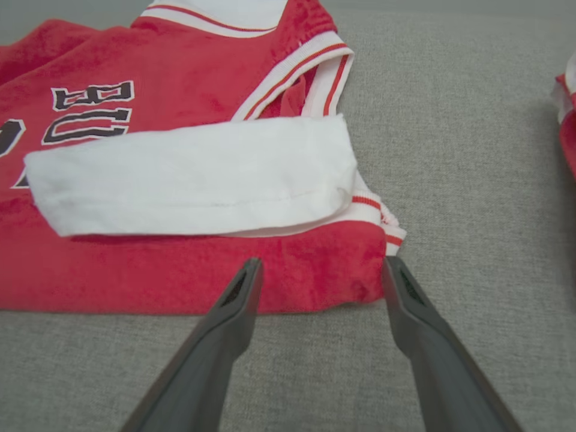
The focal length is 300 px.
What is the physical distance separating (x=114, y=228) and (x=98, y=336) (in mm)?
47

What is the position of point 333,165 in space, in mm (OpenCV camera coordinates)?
(19, -21, 123)

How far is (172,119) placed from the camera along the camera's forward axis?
0.635ft

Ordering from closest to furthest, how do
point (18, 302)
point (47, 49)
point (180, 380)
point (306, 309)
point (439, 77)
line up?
1. point (180, 380)
2. point (306, 309)
3. point (18, 302)
4. point (439, 77)
5. point (47, 49)

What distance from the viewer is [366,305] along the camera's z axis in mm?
119

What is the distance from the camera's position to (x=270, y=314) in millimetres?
123

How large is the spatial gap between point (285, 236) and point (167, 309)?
60 millimetres

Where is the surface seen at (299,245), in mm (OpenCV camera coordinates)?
(4, 12, 119)

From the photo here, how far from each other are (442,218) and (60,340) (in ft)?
0.59

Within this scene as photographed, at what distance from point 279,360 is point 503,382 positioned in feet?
0.28

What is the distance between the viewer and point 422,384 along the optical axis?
0.218ft

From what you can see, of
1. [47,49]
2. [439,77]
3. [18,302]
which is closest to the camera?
[18,302]

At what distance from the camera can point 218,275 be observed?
12.7cm

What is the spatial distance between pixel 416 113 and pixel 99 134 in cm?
19.2

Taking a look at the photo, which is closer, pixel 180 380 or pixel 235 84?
pixel 180 380

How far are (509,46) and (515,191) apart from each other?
15.6cm

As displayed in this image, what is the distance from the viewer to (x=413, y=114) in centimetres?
18.0

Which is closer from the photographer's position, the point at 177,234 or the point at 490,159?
the point at 177,234

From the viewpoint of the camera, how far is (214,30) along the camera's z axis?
24.0 cm

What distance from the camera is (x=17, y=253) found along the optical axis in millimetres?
150

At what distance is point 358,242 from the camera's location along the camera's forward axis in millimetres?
111

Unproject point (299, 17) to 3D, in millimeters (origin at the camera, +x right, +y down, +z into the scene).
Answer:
(8, -131, 204)

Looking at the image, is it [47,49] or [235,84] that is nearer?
[235,84]
